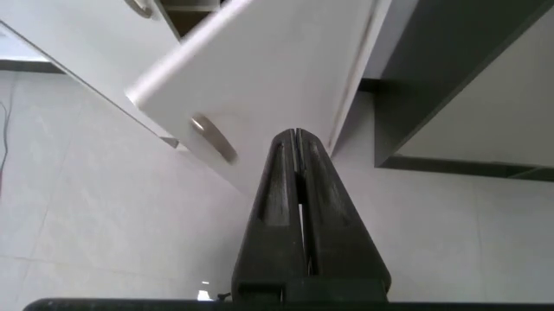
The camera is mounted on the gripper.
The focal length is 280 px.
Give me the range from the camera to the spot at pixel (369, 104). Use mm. 1007 millimeters.
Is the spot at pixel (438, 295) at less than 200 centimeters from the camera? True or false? True.
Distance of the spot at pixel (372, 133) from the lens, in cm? 97.6 centimeters.
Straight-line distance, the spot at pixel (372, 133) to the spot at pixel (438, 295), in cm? 52.7 centimeters.
